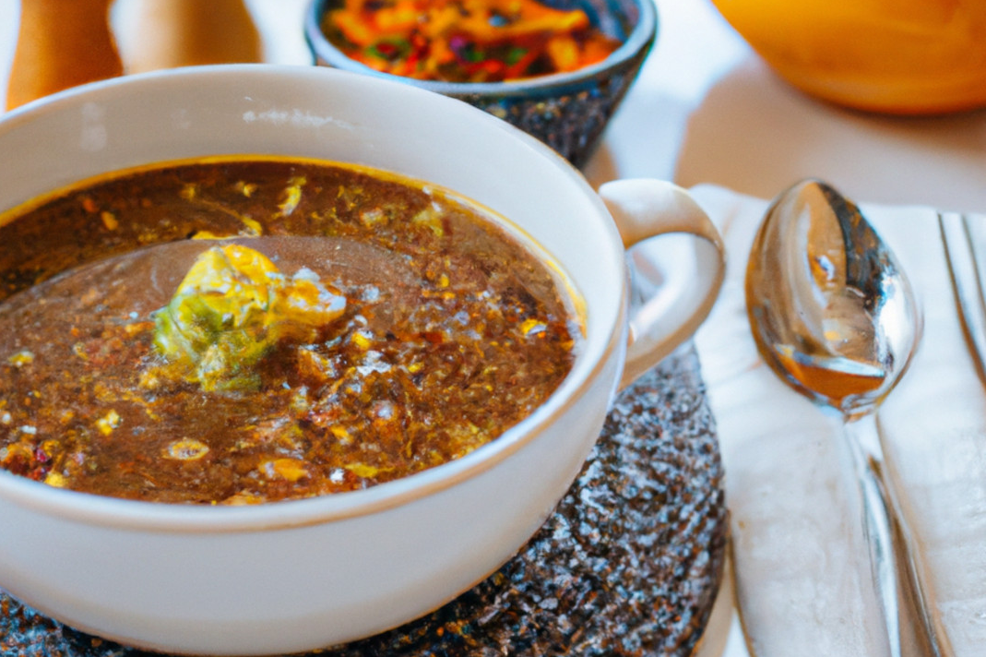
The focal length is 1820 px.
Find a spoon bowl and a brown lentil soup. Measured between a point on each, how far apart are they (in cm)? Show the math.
Spoon bowl: pixel (829, 300), depth ≈ 42.9 cm
Brown lentil soup: pixel (296, 402), depth ≈ 34.4 cm
Difference across the image ≈ 12.0 cm
Depth difference = 42.9 - 34.4 = 8.5 cm
Distance = √(difference across the image² + depth difference²) = √(12.0² + 8.5²) = 14.7 cm
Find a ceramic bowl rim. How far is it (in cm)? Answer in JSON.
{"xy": [493, 88], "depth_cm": 44.4}
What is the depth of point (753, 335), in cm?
42.5
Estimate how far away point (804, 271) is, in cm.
43.3
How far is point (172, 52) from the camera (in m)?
0.497
